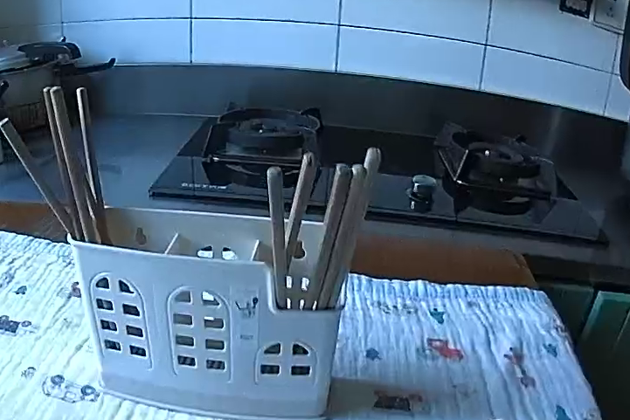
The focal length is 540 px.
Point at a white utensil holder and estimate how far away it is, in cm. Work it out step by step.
Location: (189, 328)
Edge pixels: (85, 308), (338, 322)
Size in pixels = sqrt((338 - 85)**2 + (322 - 308)**2) = 253 px
True size ~ 18.4 cm
Depth = focal length * true size / size in pixels = 540 * 18.4 / 253 = 39.3 cm
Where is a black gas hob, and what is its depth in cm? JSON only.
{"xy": [460, 178], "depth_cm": 87.1}
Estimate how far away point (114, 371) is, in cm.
41.9
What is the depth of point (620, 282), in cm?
67.9
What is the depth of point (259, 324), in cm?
36.2
